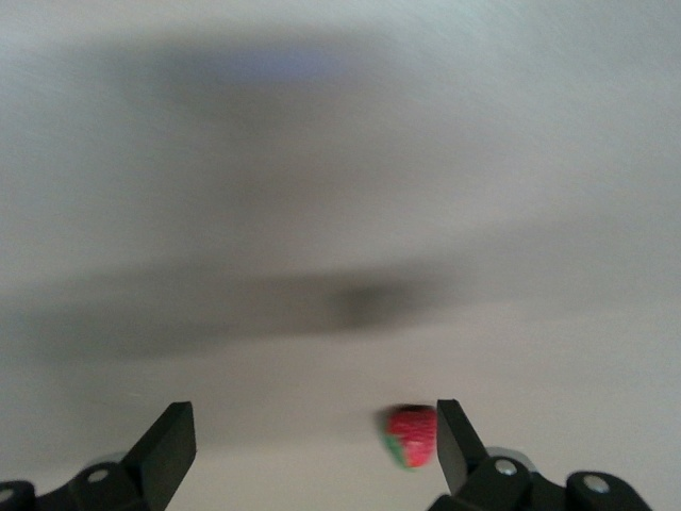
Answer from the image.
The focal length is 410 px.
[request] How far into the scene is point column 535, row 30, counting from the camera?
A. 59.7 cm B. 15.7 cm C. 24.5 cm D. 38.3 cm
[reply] B.
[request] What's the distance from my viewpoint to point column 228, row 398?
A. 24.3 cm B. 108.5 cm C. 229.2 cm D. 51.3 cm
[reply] A.
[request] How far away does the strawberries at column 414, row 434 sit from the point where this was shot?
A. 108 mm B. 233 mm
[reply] B.
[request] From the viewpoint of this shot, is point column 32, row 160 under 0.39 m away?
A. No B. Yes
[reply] B.
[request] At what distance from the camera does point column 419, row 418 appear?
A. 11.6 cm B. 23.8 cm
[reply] B.
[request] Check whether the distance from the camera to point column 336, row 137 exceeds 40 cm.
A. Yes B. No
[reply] B.
